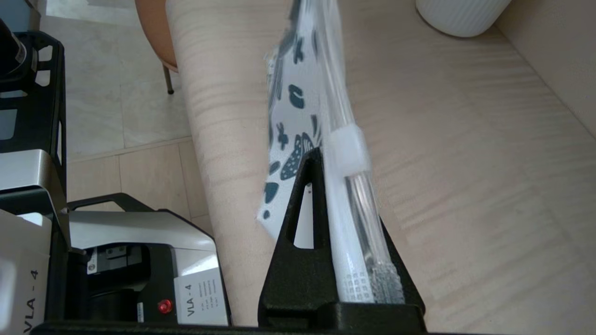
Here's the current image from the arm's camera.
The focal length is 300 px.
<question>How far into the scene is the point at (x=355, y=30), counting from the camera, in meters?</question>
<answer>0.325 meters</answer>
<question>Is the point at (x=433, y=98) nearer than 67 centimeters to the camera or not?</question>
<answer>Yes</answer>
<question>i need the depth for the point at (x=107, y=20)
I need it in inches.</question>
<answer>55.4 inches</answer>
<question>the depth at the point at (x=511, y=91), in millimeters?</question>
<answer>308 millimeters</answer>
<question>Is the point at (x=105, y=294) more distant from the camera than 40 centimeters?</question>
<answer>Yes</answer>
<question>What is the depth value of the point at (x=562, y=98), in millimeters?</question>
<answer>309 millimeters</answer>
